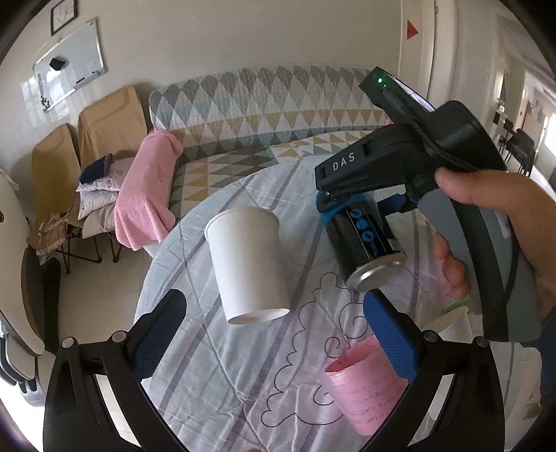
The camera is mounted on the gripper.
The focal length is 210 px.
Prompt: Looking at the white paper cup at pixel (248, 268), how wide is it? Roughly is fine.
Response: Side to side, the width of the white paper cup at pixel (248, 268) is about 58 mm.

Prompt: closest to cam between the striped grey cloth and the pink cup at pixel (368, 393)?
Response: In the depth comparison of the striped grey cloth and the pink cup at pixel (368, 393), the closer one is the pink cup.

Prompt: Let me know the depth of the patterned sofa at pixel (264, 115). Roughly is fine.
Response: The patterned sofa lies at roughly 1040 mm from the camera.

Prompt: Find the distance between the white paper cup at pixel (248, 268) and the striped grey cloth at pixel (243, 365). Roughly is fine.
Response: From the white paper cup at pixel (248, 268) to the striped grey cloth it is 87 mm.

